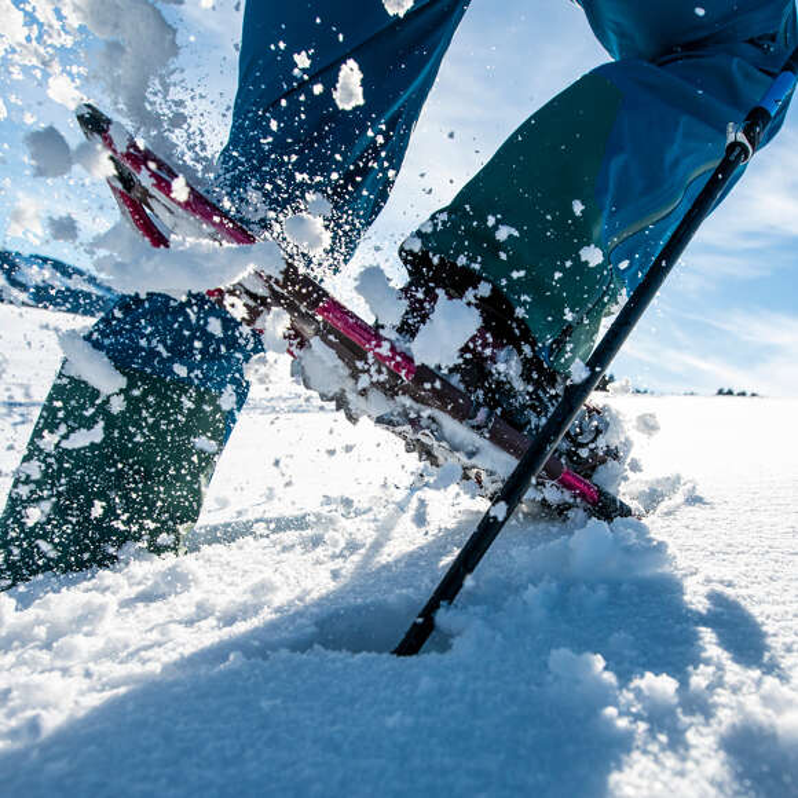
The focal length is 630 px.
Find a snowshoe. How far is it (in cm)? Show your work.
Position in the image: (346, 340)
Opposite edges: (77, 113), (610, 518)
Span in pixels = √((610 - 77)² + (518 - 113)²) = 669 px
Physical span ≈ 58.0 cm
Distance = focal length × physical span / span in pixels = 630 × 58.0 / 669 = 54.6 cm
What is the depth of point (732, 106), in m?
0.509
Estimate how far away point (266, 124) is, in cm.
61.4
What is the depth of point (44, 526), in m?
0.557
